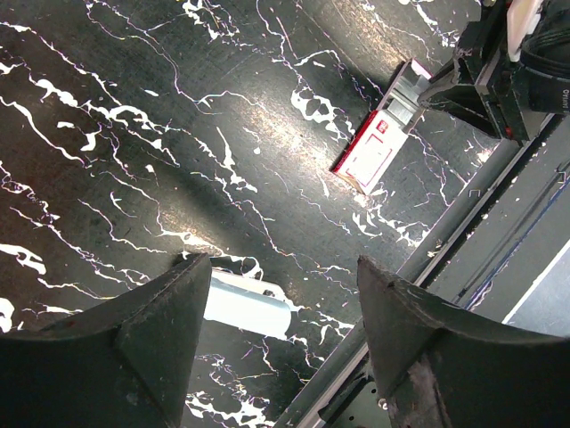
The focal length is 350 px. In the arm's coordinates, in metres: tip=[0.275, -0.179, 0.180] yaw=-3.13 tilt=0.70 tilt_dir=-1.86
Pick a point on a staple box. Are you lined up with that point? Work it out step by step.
Staple box: pixel (374, 152)
Spot straight below the gripper: (238, 201)
Offset right in the picture ≈ 0.123 m
Offset up in the picture ≈ 0.045 m
Picture right, in the arm's axes = (cos(yaw), sin(yaw)) = (cos(-3.13), sin(-3.13)) = (-1.000, -0.012)
Picture up, in the arm's axes = (-sin(yaw), cos(yaw)) = (0.012, -1.000)
Move = offset right · picture right + offset up · picture up = 0.123 · (-1.000, -0.012) + 0.045 · (0.012, -1.000) = (-0.122, -0.046) m
Target = tip + move = (0.275, -0.179) + (-0.122, -0.046) = (0.153, -0.225) m
Distance to move = √((-0.122)² + (-0.046)²) = 0.130 m
Lined up (within 0.02 m)? 0.130 ≥ 0.02, so no
